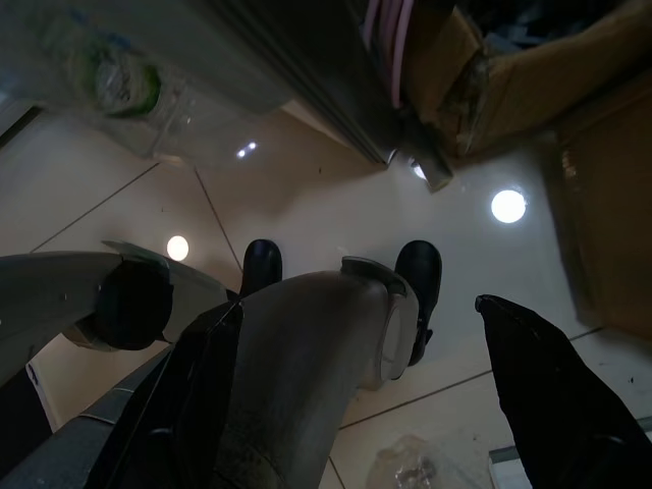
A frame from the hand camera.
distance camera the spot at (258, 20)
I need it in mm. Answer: 170 millimeters
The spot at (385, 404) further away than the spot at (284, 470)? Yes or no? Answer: Yes
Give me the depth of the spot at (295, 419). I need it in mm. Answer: 136 millimeters
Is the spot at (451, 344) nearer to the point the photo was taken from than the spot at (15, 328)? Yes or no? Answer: No
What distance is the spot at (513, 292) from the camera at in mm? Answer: 574 millimeters
